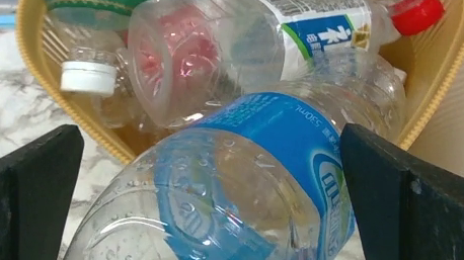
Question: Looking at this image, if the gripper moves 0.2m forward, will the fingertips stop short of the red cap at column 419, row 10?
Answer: no

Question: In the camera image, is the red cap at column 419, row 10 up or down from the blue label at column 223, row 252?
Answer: up

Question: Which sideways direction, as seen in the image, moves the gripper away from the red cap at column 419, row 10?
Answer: left

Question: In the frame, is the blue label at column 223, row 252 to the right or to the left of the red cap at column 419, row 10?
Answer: left

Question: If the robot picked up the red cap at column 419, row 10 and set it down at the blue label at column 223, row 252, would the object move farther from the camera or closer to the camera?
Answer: closer

